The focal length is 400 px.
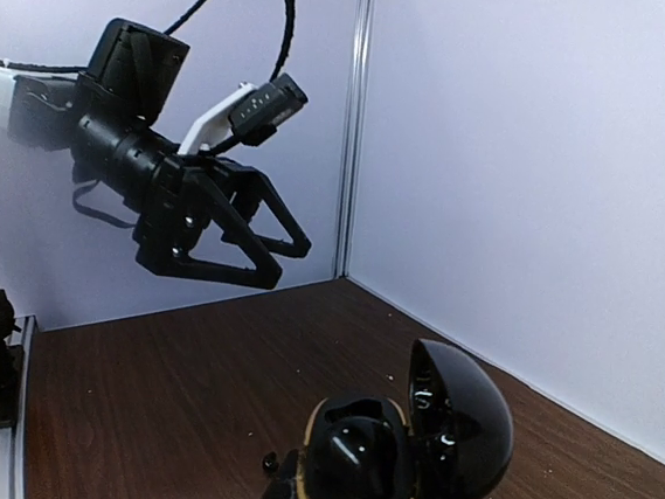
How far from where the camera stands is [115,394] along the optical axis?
473mm

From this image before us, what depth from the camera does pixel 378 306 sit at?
0.821m

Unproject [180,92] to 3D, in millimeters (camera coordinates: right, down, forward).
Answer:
(-285, -291, 665)

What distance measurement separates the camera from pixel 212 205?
0.222 meters

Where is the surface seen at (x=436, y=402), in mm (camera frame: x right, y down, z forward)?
(23, 34, 80)

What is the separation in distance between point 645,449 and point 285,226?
59.7 cm

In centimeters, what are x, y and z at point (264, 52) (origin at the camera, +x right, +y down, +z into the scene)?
(-14.0, -40.0, 73.1)

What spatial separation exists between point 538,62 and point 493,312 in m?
0.431

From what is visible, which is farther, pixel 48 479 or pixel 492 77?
pixel 492 77

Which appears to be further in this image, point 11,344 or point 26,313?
point 26,313

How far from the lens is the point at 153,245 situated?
8.89 inches

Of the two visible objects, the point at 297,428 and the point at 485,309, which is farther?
the point at 485,309

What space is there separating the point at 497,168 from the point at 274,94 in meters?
0.489

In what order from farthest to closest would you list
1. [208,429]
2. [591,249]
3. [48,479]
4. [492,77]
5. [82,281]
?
1. [82,281]
2. [492,77]
3. [591,249]
4. [208,429]
5. [48,479]

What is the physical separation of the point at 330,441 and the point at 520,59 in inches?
26.07

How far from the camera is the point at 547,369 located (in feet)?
1.850

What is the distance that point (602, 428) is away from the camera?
460mm

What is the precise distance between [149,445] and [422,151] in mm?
682

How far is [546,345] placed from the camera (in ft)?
1.858

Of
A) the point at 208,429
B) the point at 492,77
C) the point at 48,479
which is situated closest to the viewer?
the point at 48,479

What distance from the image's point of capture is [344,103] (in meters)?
0.877

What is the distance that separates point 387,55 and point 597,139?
497mm

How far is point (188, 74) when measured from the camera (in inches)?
26.06
